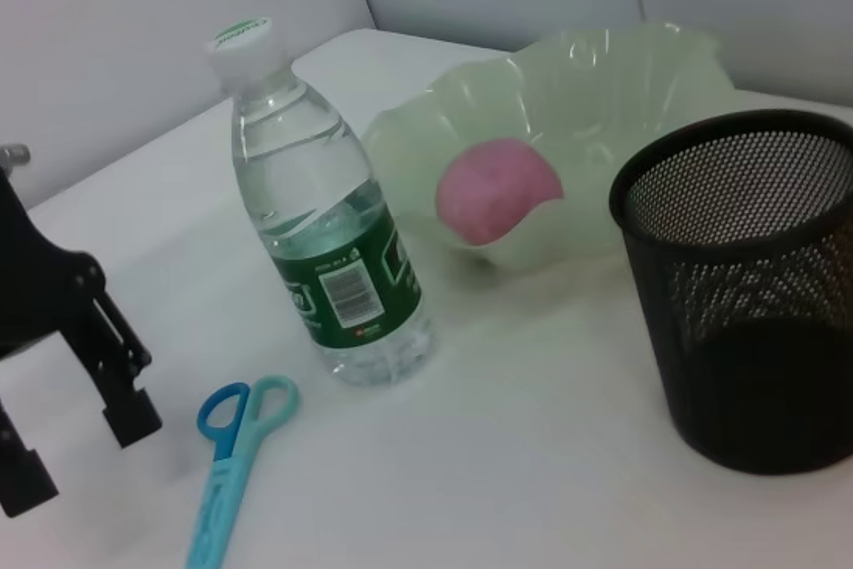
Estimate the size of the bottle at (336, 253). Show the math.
True size ≈ 17.9 cm
Edge pixels: (239, 23), (390, 381)
Apparent size = sqrt((390 - 239)^2 + (381 - 23)^2) = 389 px
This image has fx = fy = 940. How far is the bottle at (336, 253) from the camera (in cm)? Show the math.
Depth = focal length * true size / apparent size = 940 * 17.9 / 389 = 43.3 cm
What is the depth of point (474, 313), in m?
0.476
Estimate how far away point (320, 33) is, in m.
0.932
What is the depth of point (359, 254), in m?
0.415
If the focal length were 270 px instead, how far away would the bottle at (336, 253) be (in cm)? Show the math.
Depth = focal length * true size / apparent size = 270 * 17.9 / 389 = 12.4 cm
